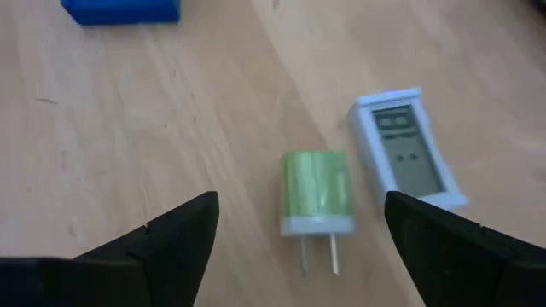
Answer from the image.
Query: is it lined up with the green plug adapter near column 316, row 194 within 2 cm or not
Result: yes
